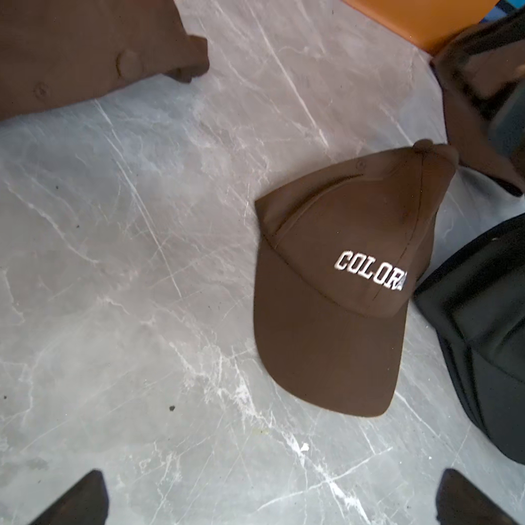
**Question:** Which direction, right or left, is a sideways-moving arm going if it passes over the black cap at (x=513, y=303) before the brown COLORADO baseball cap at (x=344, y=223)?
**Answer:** Left.

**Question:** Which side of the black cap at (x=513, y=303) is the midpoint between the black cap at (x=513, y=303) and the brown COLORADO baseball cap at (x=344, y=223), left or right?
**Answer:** Left.

